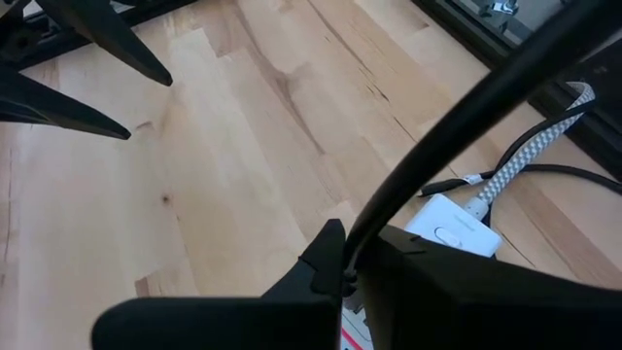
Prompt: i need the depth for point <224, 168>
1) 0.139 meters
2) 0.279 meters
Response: 2)

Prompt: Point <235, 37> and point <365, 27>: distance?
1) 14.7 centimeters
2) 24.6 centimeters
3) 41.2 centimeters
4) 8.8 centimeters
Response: 1)

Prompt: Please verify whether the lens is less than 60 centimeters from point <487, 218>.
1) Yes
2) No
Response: 1)

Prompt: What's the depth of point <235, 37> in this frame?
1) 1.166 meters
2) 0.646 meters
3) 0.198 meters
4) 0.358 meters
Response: 4)

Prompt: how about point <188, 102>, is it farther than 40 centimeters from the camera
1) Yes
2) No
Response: 2)

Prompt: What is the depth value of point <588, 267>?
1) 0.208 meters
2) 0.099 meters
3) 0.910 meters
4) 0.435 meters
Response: 1)

